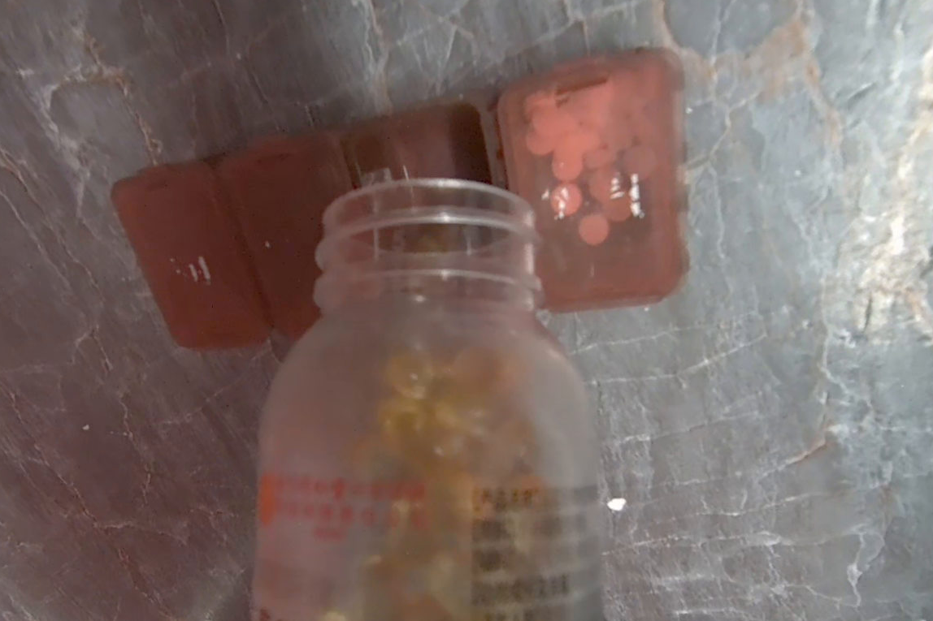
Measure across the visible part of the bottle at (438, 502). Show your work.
Actual span ≈ 4.4 cm
Edge pixels: (258, 502), (599, 502)
Apparent span = 599 - 258 = 341 px
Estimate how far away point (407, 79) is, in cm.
11.4
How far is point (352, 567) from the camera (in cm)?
6.1
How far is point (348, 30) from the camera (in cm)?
11.3
